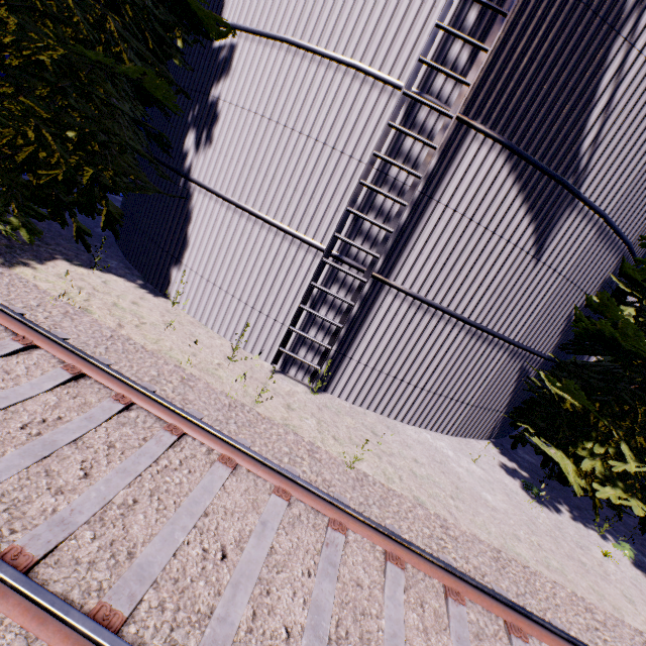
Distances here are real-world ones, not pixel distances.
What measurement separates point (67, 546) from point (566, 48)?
363 inches

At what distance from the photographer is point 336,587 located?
128 inches

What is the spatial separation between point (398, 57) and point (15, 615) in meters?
8.07

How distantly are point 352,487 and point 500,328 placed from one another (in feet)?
15.9

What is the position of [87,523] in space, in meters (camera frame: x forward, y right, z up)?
(2.78, -2.03, -1.72)

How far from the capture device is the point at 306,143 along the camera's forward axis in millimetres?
6203

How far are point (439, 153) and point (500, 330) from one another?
13.0 feet

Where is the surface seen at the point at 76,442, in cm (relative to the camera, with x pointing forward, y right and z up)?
(340, -260, -126)

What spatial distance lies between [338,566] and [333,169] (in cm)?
617

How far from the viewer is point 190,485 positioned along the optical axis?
3539 mm

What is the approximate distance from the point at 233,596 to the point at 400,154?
6623 mm

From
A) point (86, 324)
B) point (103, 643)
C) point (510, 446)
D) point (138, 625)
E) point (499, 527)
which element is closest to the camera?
point (103, 643)

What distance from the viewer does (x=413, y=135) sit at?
5.49 meters

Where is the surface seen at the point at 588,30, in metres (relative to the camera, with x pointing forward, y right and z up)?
(5.32, 4.38, 4.81)

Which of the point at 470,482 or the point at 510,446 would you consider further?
the point at 510,446

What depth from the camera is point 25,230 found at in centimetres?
636

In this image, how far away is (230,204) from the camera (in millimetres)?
6891

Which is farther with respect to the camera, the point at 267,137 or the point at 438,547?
the point at 267,137

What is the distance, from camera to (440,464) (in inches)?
264

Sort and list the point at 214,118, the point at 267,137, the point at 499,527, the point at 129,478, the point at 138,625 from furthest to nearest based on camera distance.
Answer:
the point at 214,118
the point at 267,137
the point at 499,527
the point at 129,478
the point at 138,625

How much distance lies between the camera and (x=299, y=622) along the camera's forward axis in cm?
283

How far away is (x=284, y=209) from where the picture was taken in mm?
6520

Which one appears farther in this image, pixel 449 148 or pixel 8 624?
pixel 449 148
